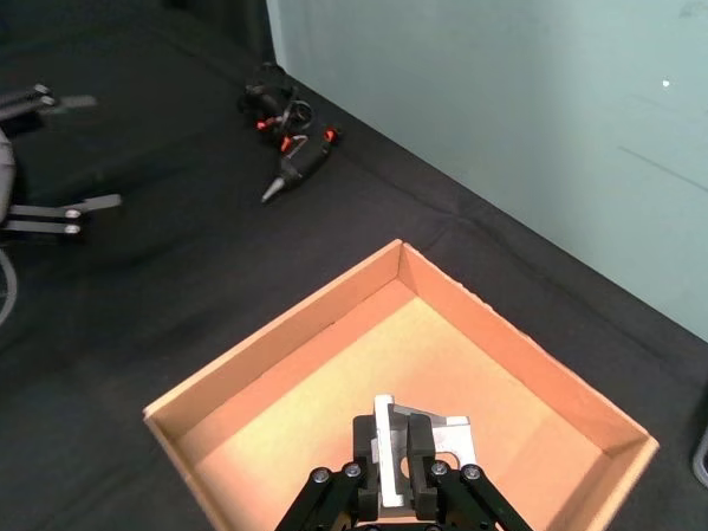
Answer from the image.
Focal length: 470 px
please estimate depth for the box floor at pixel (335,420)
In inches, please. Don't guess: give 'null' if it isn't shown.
11.5 in from the camera.
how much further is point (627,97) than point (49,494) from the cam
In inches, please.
Point (627,97) sits 11.0 in further back.
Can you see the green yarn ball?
no
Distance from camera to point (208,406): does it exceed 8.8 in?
yes
